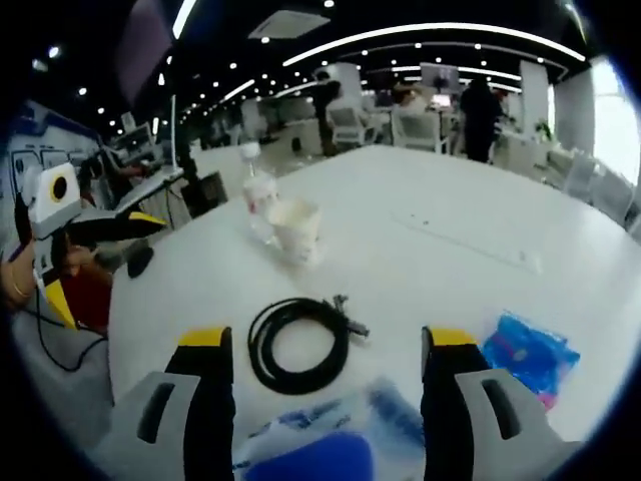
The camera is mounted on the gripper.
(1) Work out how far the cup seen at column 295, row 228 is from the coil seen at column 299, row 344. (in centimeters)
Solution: roughly 14.0 cm
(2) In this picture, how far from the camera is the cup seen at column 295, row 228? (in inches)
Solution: Somewhere near 10.5 in.
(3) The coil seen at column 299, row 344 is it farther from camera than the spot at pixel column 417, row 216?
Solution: No.
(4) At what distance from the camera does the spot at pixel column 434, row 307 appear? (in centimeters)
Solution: It's about 21.6 cm away.
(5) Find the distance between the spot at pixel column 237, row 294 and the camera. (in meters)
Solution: Close to 0.279 m.
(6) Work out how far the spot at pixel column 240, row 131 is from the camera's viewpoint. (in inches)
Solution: Roughly 158.5 in.
